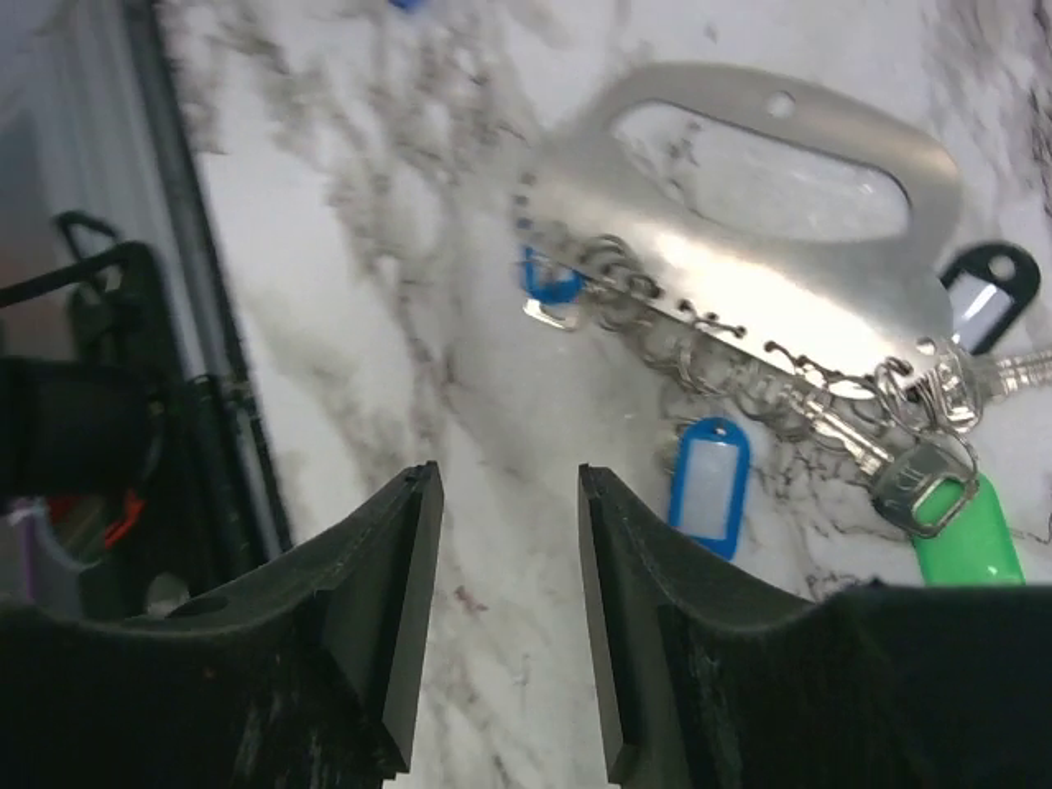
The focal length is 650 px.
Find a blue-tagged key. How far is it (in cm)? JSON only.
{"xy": [710, 477], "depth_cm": 20.1}
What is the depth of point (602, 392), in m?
0.223
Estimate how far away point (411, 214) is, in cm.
26.7
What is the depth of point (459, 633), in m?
0.241
